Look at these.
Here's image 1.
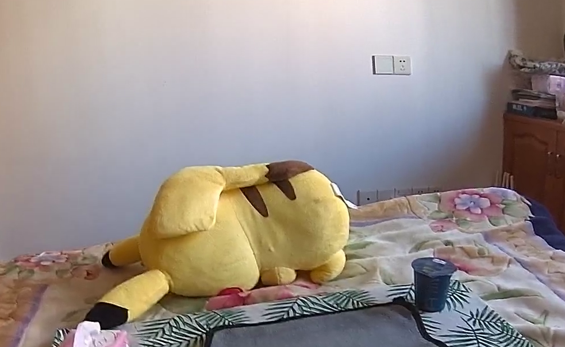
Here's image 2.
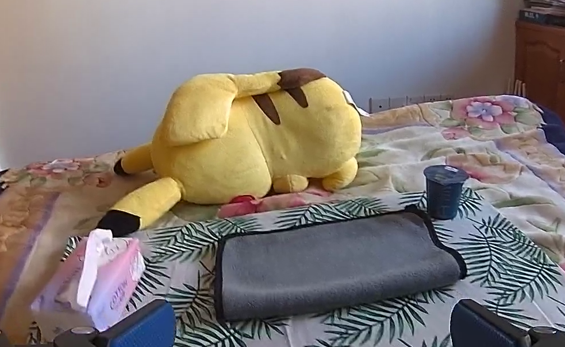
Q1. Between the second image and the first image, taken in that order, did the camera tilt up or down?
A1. Up.

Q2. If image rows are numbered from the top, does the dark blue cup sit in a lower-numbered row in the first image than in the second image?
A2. No.

